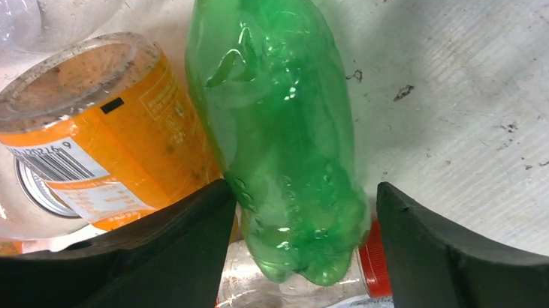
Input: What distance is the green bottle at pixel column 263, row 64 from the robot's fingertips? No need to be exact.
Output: The fingertips are 0.06 meters from the green bottle at pixel column 263, row 64.
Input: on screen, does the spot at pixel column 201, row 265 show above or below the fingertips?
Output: The spot at pixel column 201, row 265 appears below the fingertips in the picture.
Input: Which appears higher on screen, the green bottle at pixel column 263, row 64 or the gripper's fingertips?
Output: In the picture, the green bottle at pixel column 263, row 64 appears higher than the gripper's fingertips.
